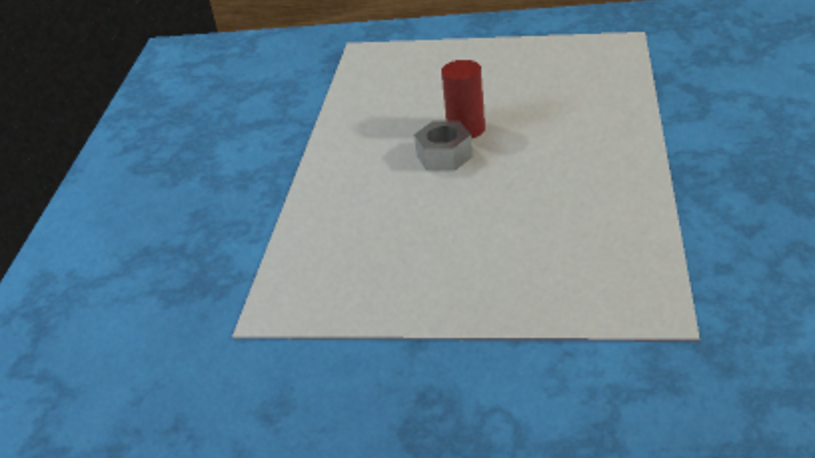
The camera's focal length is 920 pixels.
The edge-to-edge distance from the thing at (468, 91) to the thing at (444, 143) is 0.6 cm.
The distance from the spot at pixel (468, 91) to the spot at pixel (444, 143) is 4.6 cm.
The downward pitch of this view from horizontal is 38°.
